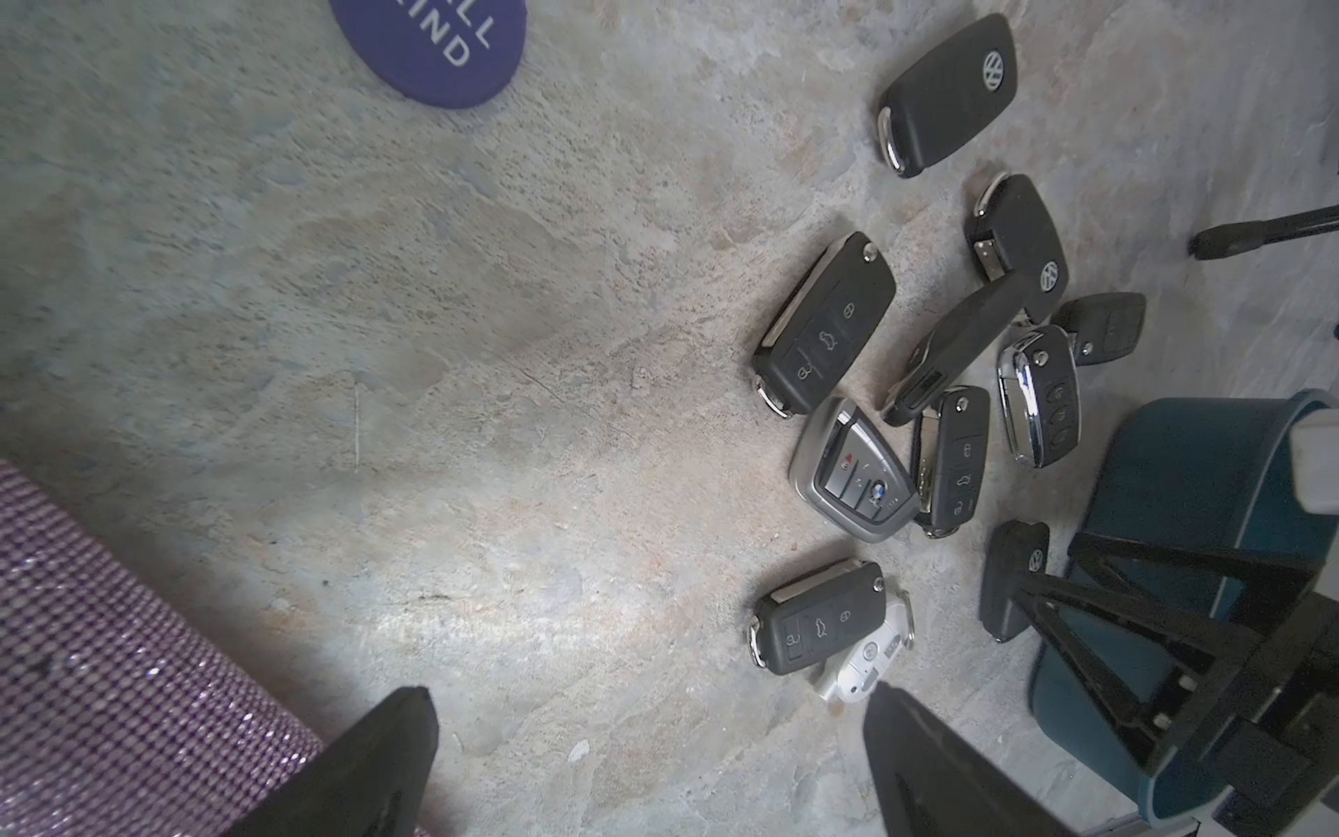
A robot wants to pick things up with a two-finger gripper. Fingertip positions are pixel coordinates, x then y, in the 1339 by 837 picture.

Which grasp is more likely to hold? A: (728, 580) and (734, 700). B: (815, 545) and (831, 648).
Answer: B

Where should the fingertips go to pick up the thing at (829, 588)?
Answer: [[797, 534], [817, 673]]

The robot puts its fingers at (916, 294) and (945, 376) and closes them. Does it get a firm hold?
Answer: Yes

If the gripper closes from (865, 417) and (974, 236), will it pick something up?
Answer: No

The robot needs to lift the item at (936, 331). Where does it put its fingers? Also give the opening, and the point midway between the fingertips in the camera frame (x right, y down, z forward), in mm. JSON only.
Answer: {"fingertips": [[870, 423], [989, 266]], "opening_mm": 90, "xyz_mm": [122, -38, 205]}

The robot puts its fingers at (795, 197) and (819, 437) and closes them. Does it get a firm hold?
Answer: No

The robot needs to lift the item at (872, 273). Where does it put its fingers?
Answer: [[773, 253], [851, 382]]

